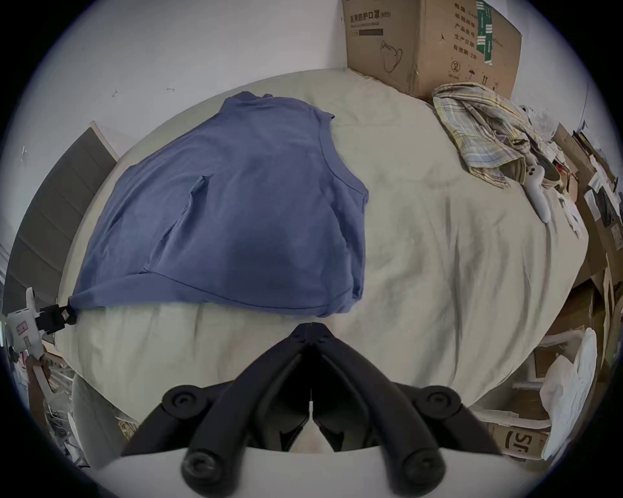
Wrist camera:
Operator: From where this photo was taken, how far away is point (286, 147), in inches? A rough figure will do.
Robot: around 9 in
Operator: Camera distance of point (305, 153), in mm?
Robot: around 227 mm
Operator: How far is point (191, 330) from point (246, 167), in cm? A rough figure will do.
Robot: around 21 cm
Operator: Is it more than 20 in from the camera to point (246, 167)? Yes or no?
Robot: no
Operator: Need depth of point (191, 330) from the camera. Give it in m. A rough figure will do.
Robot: around 0.14 m
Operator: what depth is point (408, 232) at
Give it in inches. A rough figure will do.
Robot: around 6 in
